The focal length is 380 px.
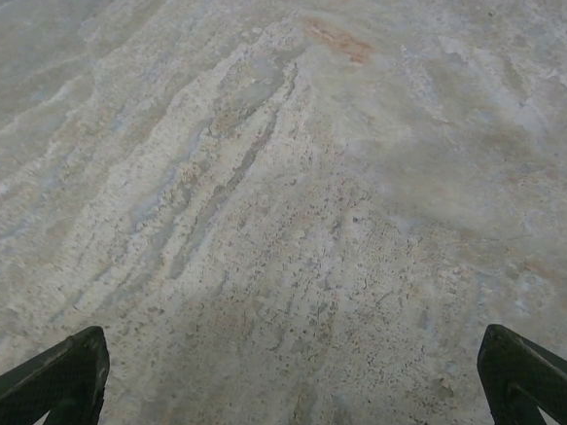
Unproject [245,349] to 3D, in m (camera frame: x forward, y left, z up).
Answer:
(0.119, 0.012, -0.043)

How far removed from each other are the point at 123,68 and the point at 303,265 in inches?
6.09

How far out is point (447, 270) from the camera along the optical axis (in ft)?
0.43

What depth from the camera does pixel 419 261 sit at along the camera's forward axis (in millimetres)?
134

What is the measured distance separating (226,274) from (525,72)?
183 millimetres

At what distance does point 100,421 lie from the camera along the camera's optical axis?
10.9cm

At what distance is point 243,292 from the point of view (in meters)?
0.13

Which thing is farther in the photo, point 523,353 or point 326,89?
point 326,89

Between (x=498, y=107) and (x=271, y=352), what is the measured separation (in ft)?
0.50

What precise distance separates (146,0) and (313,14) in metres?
0.11

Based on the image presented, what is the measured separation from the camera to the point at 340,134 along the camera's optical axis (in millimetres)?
172

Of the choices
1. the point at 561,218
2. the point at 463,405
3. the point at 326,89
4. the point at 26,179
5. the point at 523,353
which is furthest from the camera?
the point at 326,89

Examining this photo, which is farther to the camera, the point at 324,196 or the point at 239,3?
the point at 239,3

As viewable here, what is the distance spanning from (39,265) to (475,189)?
17.0 cm

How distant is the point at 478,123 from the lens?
17.3 cm

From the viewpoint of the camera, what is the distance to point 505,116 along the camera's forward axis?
0.574 feet

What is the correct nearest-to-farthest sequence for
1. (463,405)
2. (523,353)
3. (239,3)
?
(523,353) → (463,405) → (239,3)

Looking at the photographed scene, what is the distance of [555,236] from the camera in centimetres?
13.8

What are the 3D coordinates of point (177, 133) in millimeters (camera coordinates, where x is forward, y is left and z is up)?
(176, 49, 37)

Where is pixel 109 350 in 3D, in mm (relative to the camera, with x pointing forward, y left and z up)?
(121, 55, -44)

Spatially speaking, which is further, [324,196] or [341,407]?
[324,196]

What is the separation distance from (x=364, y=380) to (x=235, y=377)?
1.51 inches

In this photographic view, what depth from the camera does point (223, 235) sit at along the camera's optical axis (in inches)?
5.66
